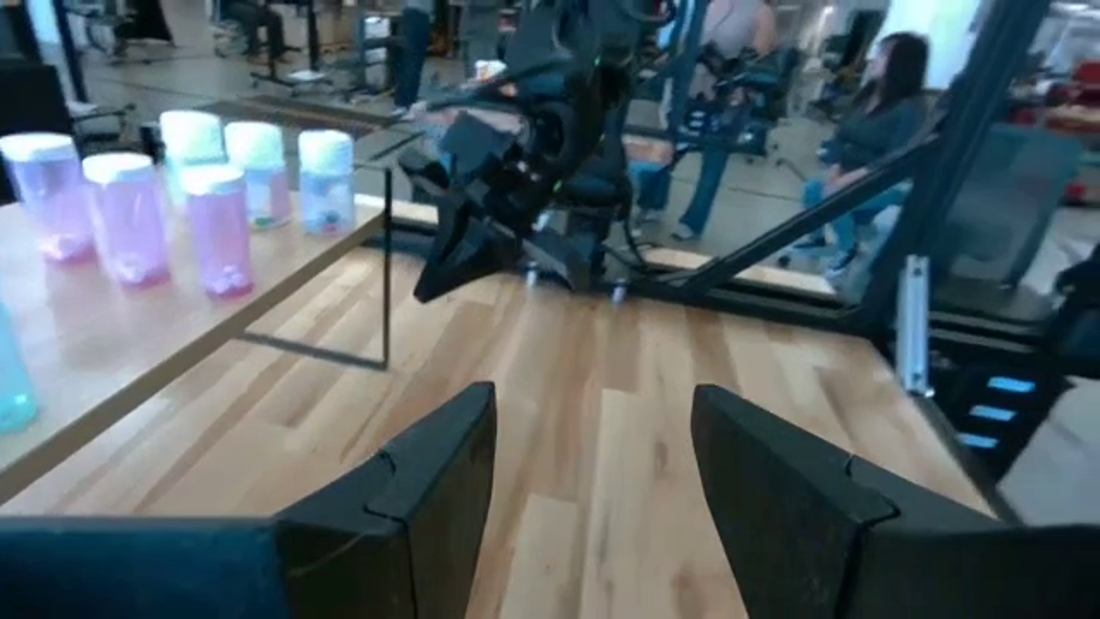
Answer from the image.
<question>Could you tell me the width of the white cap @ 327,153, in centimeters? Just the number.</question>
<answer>3.3</answer>
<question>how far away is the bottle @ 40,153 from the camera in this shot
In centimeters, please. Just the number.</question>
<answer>26.5</answer>
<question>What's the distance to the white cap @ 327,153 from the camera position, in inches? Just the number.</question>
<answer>14.2</answer>
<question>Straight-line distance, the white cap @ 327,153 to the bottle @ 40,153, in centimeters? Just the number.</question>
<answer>14.1</answer>
